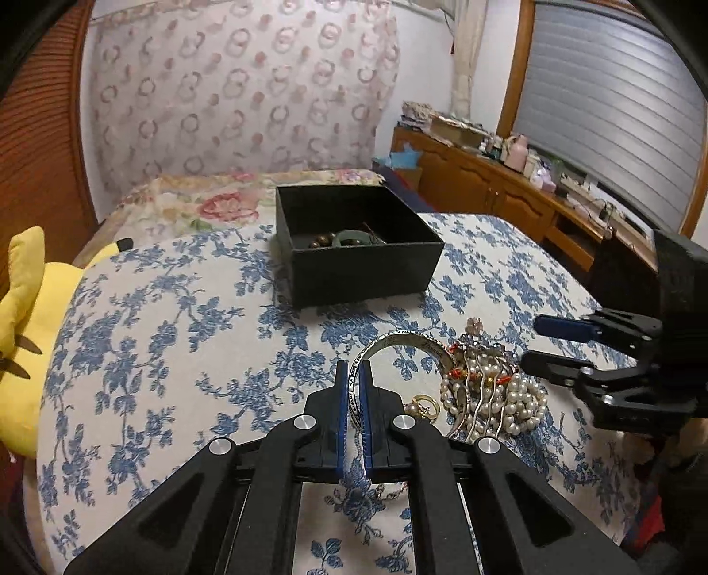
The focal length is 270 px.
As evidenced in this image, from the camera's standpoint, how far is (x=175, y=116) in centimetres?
122.7

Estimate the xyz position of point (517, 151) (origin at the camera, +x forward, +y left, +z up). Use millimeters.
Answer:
(1271, -1006, 923)

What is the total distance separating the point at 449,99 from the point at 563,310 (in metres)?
2.294

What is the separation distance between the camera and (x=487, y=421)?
0.160m

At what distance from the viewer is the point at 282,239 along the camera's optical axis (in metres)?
0.239

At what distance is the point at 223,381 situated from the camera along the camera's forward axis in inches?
6.34

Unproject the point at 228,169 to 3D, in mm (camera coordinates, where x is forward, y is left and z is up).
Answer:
(1691, 926, 970)

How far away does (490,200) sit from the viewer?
53.16 inches

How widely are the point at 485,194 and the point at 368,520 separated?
1.646 metres

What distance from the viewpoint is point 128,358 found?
153mm

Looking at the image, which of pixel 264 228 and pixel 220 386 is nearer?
pixel 220 386

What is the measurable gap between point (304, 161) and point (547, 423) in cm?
216.6

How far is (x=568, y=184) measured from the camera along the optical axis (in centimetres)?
117.5

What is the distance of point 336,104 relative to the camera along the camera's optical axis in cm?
164.3

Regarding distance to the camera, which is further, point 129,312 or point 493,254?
point 493,254

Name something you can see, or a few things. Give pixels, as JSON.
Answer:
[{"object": "green jade-like ring", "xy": [349, 239]}, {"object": "silver cuff bangle", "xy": [400, 350]}]

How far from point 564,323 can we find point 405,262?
5.72 inches

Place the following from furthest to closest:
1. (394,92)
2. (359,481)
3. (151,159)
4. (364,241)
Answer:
(394,92) > (151,159) > (364,241) > (359,481)
